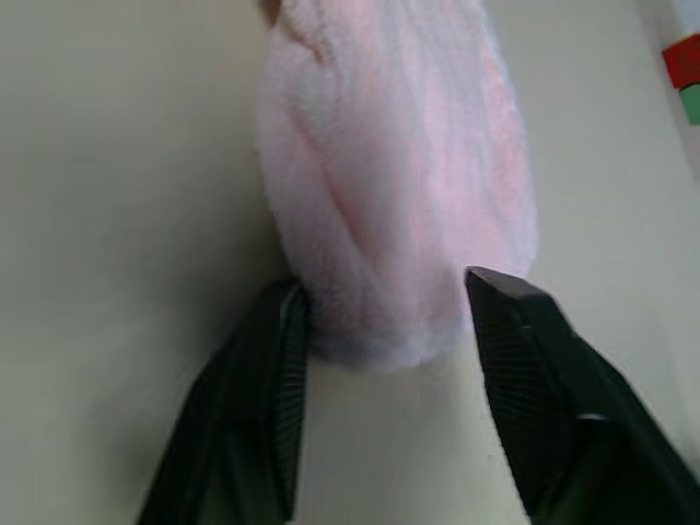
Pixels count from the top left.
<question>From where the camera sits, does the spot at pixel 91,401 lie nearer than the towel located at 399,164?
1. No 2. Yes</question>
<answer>2.</answer>
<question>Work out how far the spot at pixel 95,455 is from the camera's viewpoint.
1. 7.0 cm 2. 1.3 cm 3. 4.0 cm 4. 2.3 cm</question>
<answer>1.</answer>
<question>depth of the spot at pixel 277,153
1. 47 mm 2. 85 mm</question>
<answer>2.</answer>
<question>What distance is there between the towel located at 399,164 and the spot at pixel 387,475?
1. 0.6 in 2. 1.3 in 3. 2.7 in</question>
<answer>3.</answer>
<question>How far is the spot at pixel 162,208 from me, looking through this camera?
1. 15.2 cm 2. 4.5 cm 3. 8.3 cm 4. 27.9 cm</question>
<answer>3.</answer>
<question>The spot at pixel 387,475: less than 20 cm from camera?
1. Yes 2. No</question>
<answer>1.</answer>
